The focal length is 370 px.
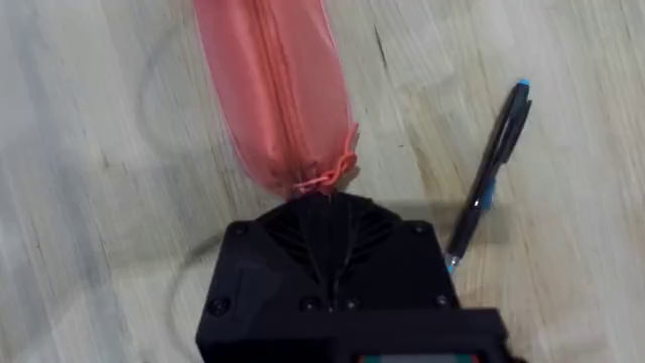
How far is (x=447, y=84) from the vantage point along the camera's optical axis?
0.260 m

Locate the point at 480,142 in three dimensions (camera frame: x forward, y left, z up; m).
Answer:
(0.259, -0.108, 0.023)

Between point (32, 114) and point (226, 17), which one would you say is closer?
point (226, 17)

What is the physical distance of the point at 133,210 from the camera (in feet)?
0.857

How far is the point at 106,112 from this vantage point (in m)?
0.262

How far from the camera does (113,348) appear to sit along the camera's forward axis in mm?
261

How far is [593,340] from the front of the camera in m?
0.258

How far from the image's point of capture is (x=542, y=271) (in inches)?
10.17

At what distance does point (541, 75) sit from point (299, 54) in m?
0.174

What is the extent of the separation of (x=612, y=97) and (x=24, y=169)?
419mm

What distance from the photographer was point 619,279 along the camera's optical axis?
10.16 inches

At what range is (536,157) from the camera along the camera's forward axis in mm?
259

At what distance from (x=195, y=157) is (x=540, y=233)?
24.9cm

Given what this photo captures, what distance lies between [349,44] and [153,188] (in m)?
0.172

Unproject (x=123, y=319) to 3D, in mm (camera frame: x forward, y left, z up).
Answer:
(261, 144, -101)

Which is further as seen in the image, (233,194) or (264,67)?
(233,194)

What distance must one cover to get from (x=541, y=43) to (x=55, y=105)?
0.347 metres

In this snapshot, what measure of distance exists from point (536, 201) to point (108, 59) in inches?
12.56

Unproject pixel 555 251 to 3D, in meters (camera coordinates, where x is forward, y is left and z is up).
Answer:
(0.258, -0.160, -0.053)

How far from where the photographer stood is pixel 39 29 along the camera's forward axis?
10.35 inches

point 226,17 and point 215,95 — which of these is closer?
point 226,17
